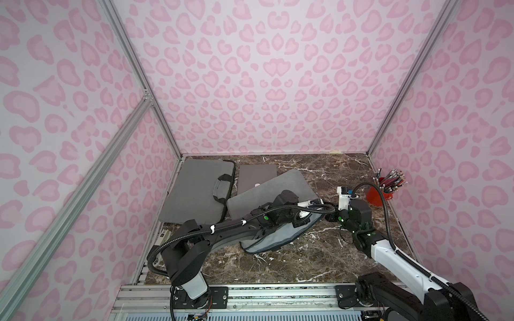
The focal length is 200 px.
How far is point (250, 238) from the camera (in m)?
0.57
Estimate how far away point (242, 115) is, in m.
1.08
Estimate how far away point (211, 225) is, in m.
0.48
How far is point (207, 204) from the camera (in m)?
0.99
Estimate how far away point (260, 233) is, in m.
0.58
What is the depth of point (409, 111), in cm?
95.0
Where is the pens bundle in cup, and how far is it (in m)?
(388, 183), 0.922 m
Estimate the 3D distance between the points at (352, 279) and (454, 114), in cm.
72.5
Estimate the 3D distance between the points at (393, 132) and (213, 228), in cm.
104.5
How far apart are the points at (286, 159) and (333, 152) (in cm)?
31.8
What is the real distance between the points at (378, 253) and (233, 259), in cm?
55.1
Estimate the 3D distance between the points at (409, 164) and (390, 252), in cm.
59.9
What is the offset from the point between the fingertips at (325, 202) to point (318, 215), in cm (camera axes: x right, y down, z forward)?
-3.8, 5.0, -2.4
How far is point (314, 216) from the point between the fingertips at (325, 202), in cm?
7.8
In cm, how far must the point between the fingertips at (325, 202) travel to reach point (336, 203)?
8.1
